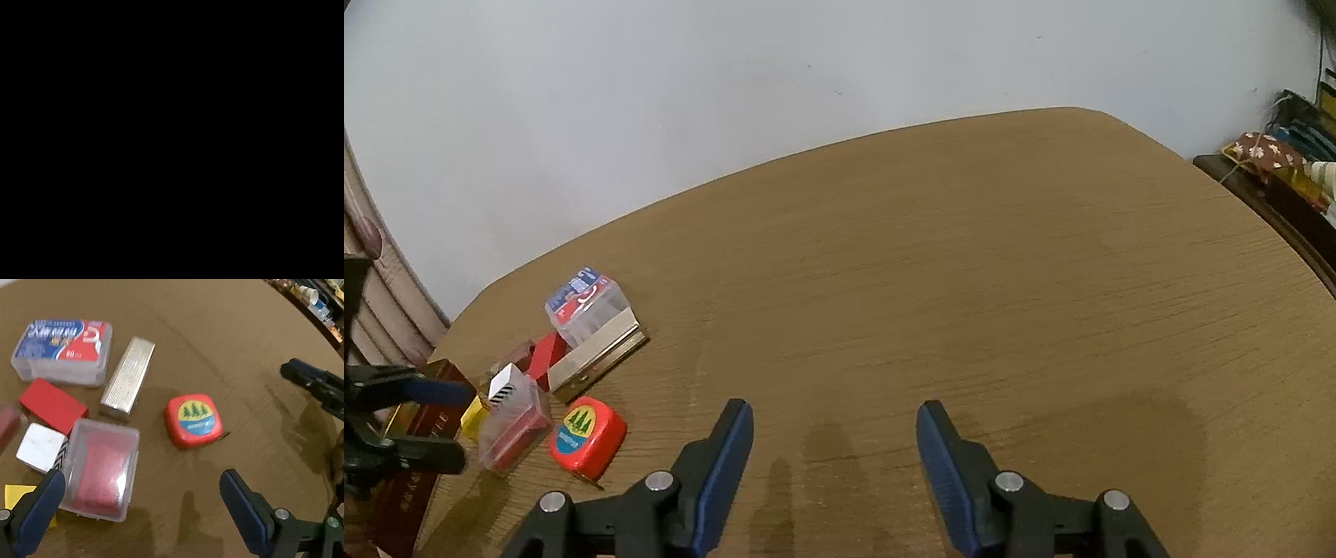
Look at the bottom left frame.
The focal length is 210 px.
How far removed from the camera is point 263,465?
18.0 centimetres

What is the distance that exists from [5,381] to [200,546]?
0.739ft

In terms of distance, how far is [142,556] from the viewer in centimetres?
12.3

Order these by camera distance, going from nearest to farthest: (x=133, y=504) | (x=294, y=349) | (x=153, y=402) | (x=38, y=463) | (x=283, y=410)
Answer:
(x=38, y=463)
(x=133, y=504)
(x=153, y=402)
(x=283, y=410)
(x=294, y=349)

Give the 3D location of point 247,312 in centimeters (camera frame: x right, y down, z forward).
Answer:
(13.1, -17.1, 29.6)

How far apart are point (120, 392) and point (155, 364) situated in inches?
2.28

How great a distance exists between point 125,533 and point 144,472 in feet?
0.159

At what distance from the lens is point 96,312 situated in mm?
209

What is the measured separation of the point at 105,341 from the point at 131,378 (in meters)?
0.041

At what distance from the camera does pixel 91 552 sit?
0.115m

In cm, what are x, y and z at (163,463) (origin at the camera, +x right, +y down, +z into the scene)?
(-0.7, 3.4, 15.7)

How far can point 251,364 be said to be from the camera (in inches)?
9.29

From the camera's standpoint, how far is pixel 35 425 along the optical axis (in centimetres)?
11.9

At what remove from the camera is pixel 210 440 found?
165 mm

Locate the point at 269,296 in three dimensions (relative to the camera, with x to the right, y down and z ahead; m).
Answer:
(0.228, -0.266, 0.368)

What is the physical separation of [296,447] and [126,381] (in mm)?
193

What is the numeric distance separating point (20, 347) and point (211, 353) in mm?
195

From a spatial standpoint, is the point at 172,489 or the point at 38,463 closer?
the point at 38,463

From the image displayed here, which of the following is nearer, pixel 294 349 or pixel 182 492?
pixel 182 492

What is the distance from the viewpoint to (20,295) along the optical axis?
0.197 metres

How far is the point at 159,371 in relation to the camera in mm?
194

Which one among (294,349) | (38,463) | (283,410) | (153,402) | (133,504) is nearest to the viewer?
(38,463)

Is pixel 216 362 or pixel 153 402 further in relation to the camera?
pixel 216 362
